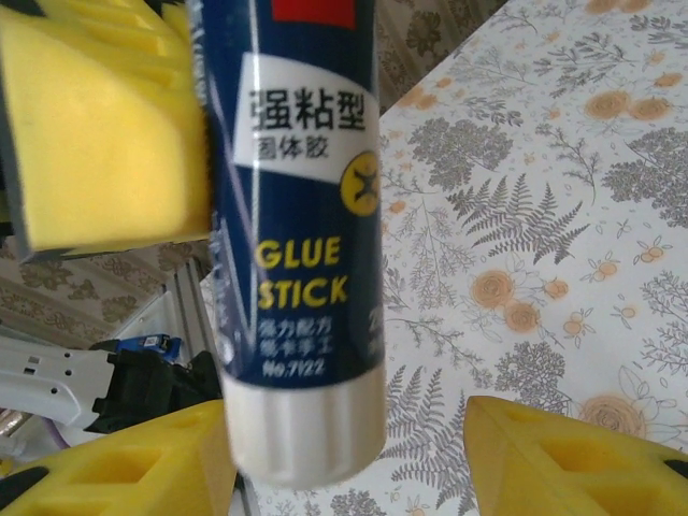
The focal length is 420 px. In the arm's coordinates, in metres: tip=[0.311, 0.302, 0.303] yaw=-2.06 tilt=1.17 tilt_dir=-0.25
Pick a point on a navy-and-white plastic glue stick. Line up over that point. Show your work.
Navy-and-white plastic glue stick: pixel (287, 74)
Going straight down, the gripper lands: below the picture
Error right in the picture ~ 0.030 m
Error up in the picture ~ 0.014 m
Picture right, in the arm's axes = (cos(yaw), sin(yaw)) = (cos(-2.06), sin(-2.06)) = (-0.470, -0.883)
Picture up, in the arm's axes = (-sin(yaw), cos(yaw)) = (0.883, -0.470)
Move = error right * picture right + error up * picture up = 0.030 * (-0.470, -0.883) + 0.014 * (0.883, -0.470) = (-0.002, -0.033) m
New position = tip + move = (0.311, 0.302) + (-0.002, -0.033) = (0.309, 0.269) m
Length of the move = sqrt((-0.002)**2 + (-0.033)**2) = 0.033 m
Lined up already (within 0.02 m)? 0.033 >= 0.02, so no
